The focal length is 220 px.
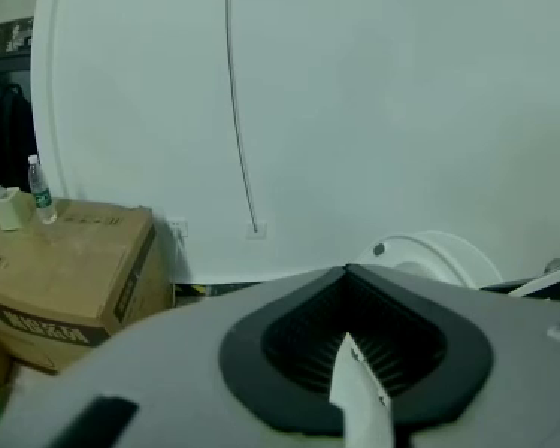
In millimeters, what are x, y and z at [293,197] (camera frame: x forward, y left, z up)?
(982, -56, 111)

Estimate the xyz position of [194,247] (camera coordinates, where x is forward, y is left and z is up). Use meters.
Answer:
(1.084, 0.392, -0.114)

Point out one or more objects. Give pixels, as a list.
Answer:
- small bottle (39, 185)

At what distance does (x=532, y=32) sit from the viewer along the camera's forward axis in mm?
199

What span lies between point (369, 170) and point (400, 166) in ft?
0.504

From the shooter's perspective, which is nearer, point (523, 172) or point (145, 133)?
point (523, 172)

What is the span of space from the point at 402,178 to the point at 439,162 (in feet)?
0.810

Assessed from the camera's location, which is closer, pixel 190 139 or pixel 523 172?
pixel 523 172

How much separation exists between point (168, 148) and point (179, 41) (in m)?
0.386

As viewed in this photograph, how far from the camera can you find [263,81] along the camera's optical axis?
70.0 cm

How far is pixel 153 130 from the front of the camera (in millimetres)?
770

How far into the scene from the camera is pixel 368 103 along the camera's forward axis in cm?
76.7

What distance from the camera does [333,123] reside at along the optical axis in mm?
805

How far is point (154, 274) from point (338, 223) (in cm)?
80.5

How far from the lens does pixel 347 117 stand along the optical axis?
2.610ft

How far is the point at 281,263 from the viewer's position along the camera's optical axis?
1.193 meters

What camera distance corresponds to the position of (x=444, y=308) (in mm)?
67

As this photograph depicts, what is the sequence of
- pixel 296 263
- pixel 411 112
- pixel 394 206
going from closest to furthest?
pixel 411 112 → pixel 394 206 → pixel 296 263
